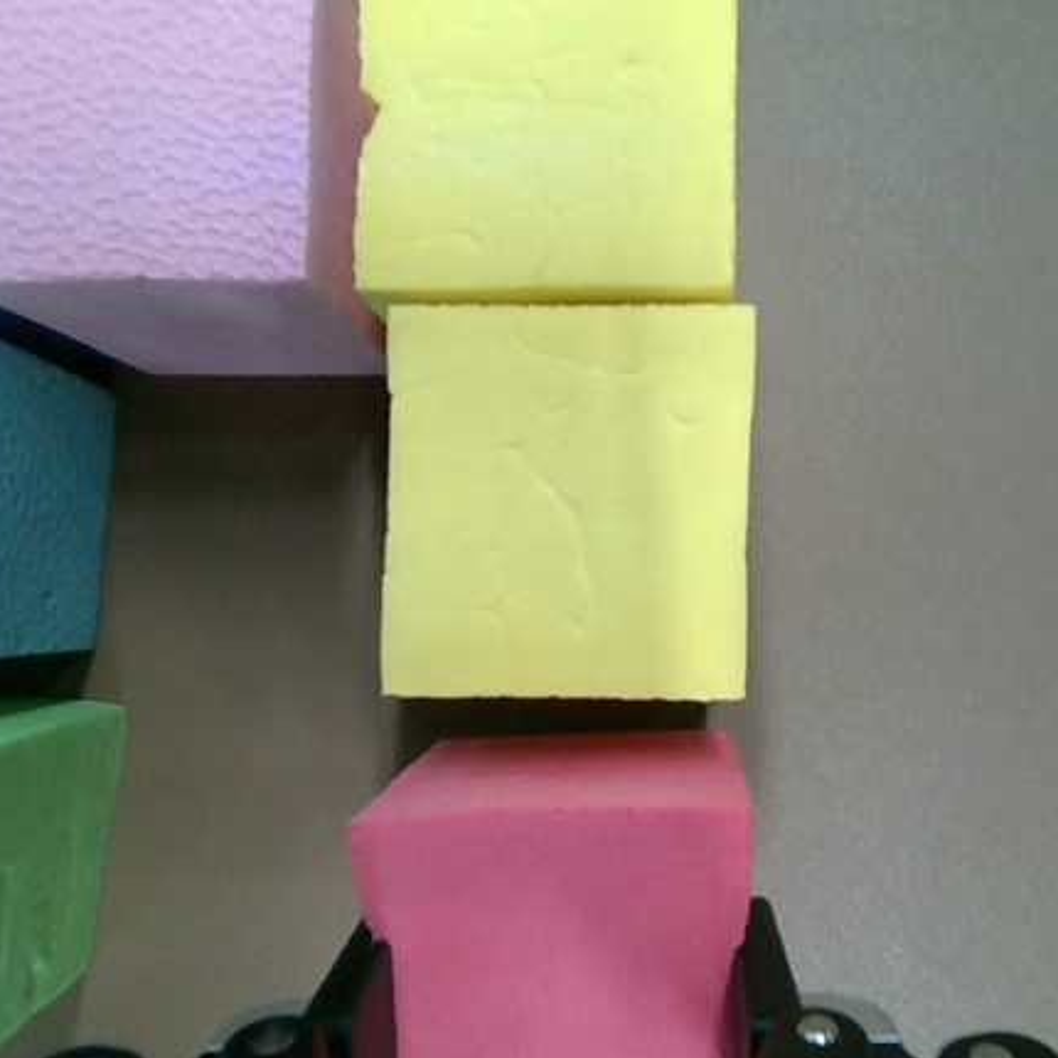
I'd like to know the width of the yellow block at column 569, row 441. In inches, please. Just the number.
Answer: 2.3
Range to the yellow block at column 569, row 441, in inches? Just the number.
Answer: 6.0
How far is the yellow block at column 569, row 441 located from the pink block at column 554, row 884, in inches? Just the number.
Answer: 2.7
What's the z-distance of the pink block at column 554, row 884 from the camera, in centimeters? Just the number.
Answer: 13.6
